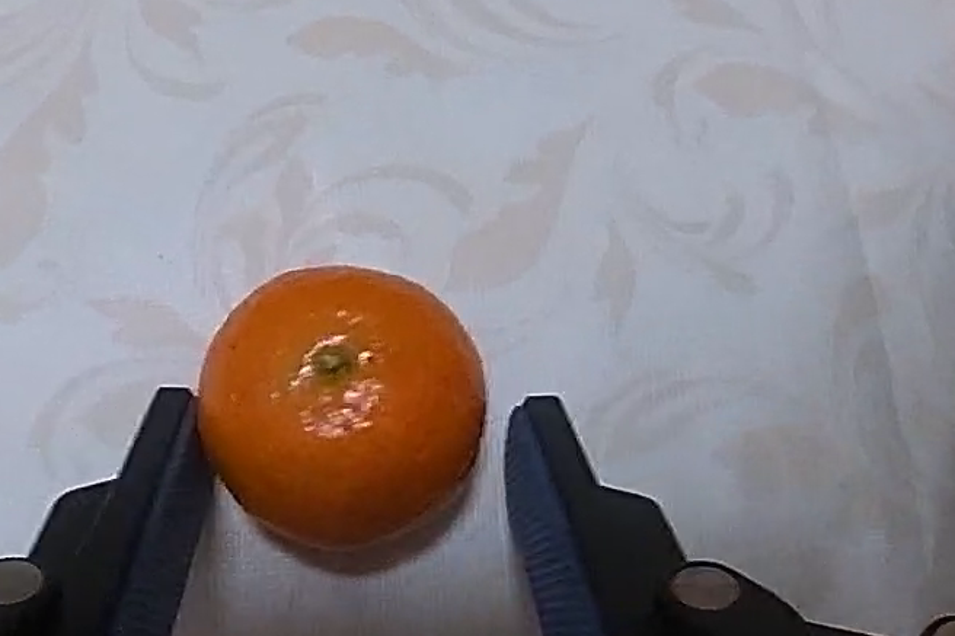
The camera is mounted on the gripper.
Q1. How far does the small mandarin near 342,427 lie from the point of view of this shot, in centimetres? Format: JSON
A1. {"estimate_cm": 10.0}

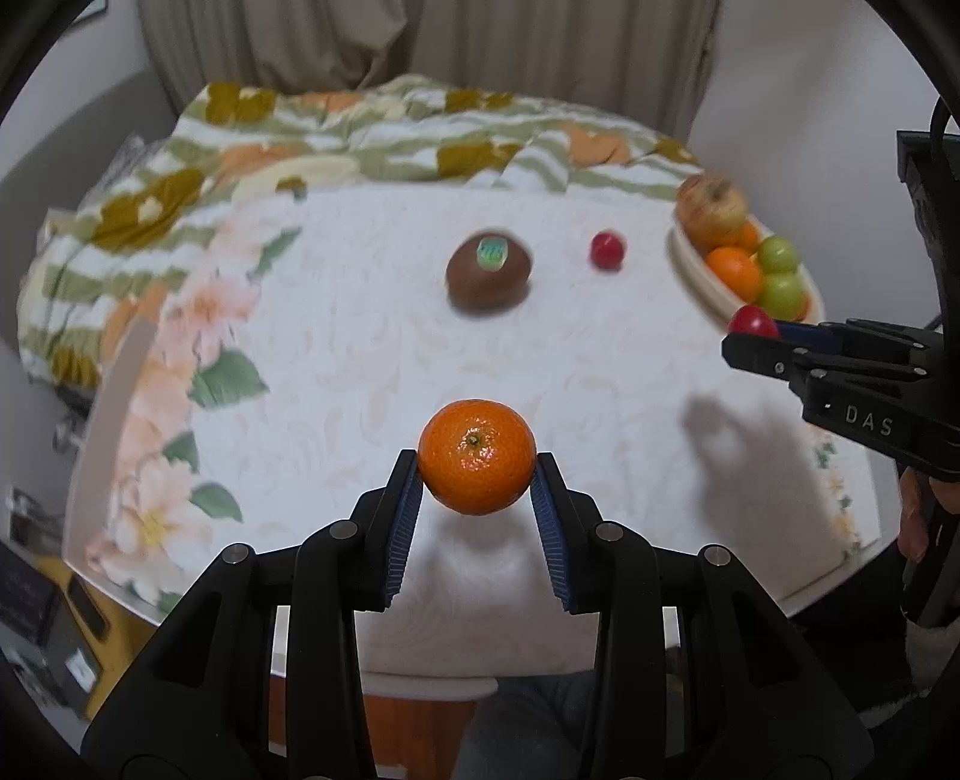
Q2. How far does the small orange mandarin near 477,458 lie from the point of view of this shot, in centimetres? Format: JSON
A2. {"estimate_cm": 9.9}

